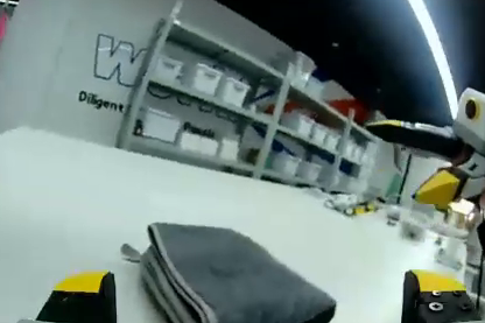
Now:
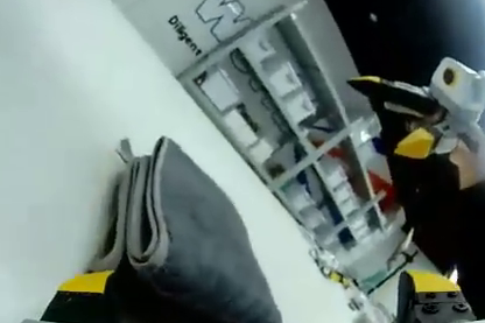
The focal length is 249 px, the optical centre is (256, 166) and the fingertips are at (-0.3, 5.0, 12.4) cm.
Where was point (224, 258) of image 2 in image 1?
[256, 286]
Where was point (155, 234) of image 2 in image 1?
[200, 311]
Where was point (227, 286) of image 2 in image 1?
[270, 309]
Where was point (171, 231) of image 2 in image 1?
[208, 300]
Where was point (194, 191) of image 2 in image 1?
[202, 251]
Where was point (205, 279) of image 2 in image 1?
[252, 317]
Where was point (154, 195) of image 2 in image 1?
[177, 280]
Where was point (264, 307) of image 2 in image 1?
[307, 297]
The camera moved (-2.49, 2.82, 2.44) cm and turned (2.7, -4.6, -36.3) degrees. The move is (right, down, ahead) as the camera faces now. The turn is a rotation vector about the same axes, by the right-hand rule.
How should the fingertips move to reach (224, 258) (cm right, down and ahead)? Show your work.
Match in image 1: (256, 286)
Lens distortion: too large to triangulate
Estimated depth ≈ 17.7 cm
Right of the camera ≈ -2.4 cm
Down from the camera ≈ 6.9 cm
Offset = (right, down, depth) − fingertips = (-2.4, 6.9, 17.7) − (-0.3, 5.0, 12.4) = (-2.1, 1.9, 5.3) cm
Between the fingers? no
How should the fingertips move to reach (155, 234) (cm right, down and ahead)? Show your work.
Match in image 1: (200, 311)
Lens distortion: too large to triangulate
Estimated depth ≈ 13.5 cm
Right of the camera ≈ -6.0 cm
Down from the camera ≈ 4.1 cm
Offset = (right, down, depth) − fingertips = (-6.0, 4.1, 13.5) − (-0.3, 5.0, 12.4) = (-5.7, -0.9, 1.1) cm
Between the fingers? no
